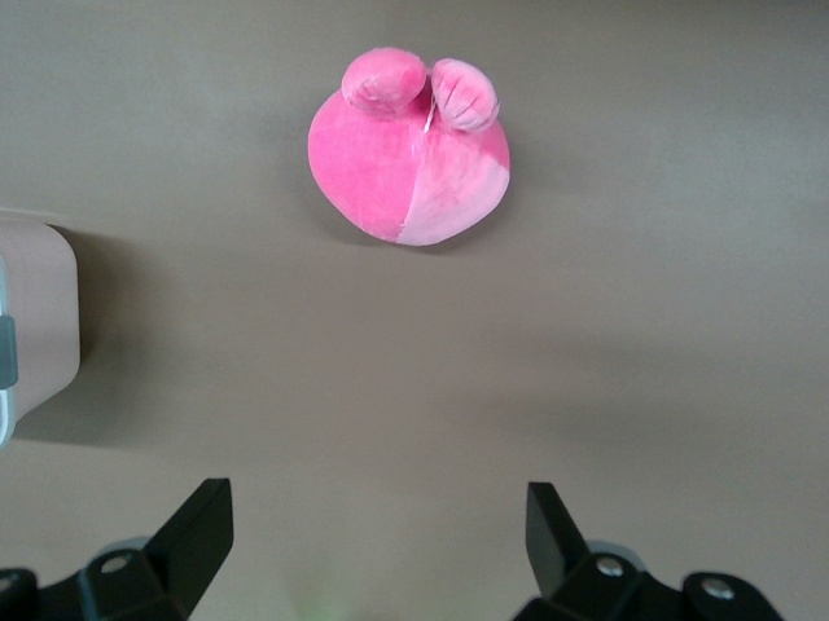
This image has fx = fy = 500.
1. If the gripper's fingertips are the origin and the axes are the camera's (x forward, y left, z up), what are the toy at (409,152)'s coordinates in millimeters?
(225, -5, 184)
2. Give me the position of the round ear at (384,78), taking the gripper's closed fingertip point as the reference, in millimeters along the camera axes (x forward, y left, z up).
(169, 12, 216)
